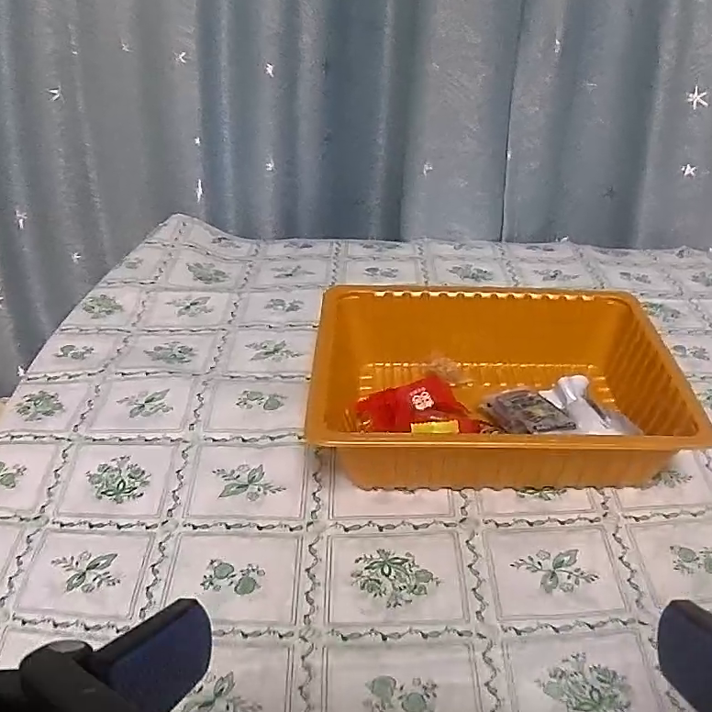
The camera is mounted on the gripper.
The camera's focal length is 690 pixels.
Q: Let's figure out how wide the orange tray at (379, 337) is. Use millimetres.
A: 273
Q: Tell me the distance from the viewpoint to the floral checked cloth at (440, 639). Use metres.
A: 0.383
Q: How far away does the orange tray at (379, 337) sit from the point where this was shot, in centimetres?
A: 58.7
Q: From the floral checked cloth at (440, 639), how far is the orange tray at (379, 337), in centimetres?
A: 29.2
